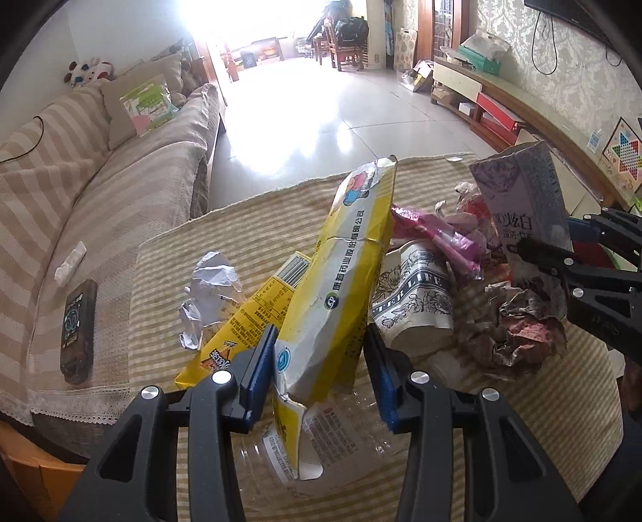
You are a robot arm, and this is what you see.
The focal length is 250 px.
The distance between the lens and the long yellow-and-white foil packet seen at (344,273) is 3.8 inches.
The distance from the camera to the printed paper cup seen at (413,297) is 6.4 inches.
Between the crumpled silver foil scrap seen at (209,289) and the yellow cardboard box seen at (249,321), the one lying at greater depth is the crumpled silver foil scrap.
